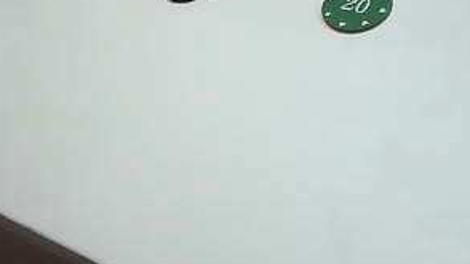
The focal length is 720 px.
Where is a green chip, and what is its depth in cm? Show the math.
Position in the image: (355, 7)
Endpoints: (322, 7), (392, 7)
Apparent size = 392 − 322 = 70 px
Actual size ≈ 3.8 cm
Distance from the camera = focal length × actual size / apparent size = 720 × 3.8 / 70 = 39.1 cm
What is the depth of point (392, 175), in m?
0.32
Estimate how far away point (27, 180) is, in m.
0.39
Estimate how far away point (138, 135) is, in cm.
38.8
